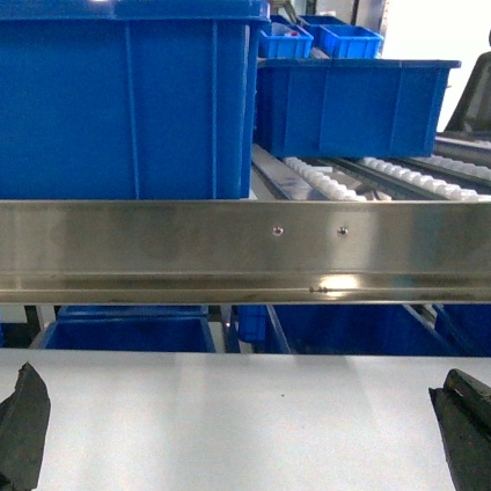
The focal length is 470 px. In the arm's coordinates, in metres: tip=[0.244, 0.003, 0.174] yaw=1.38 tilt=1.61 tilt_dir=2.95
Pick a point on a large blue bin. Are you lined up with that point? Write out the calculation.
Large blue bin: pixel (12, 99)
Where the gripper would land if it went straight down: below the image
Error right in the image ≈ -0.162 m
Error up in the image ≈ 0.325 m
Image right, in the arm's axes = (cos(yaw), sin(yaw)) = (cos(1.38), sin(1.38)) = (0.190, 0.982)
Image up, in the arm's axes = (-sin(yaw), cos(yaw)) = (-0.982, 0.190)
Move = error right · image right + error up · image up = -0.162 · (0.190, 0.982) + 0.325 · (-0.982, 0.190) = (-0.350, -0.097) m
Goal = tip + move = (0.244, 0.003) + (-0.350, -0.097) = (-0.106, -0.094) m
Length of the move = √((-0.350)² + (-0.097)²) = 0.363 m
Lined up (within 0.02 m)? 0.363 ≥ 0.02, so no
